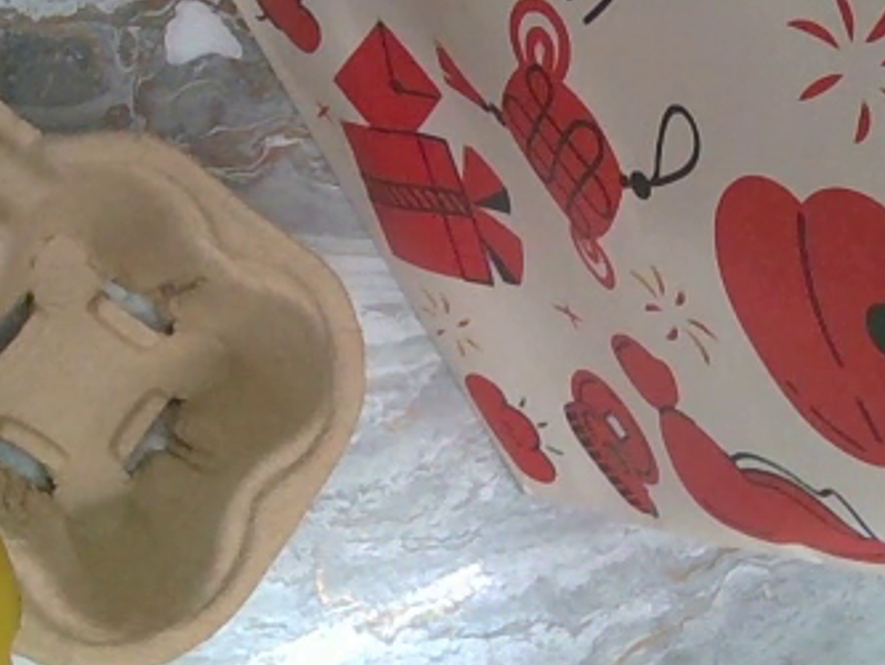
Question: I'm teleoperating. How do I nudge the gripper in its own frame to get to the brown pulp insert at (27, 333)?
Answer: left 12.2 cm, then down 7.0 cm, then forward 14.4 cm

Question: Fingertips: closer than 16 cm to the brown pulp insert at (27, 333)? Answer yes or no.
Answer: no

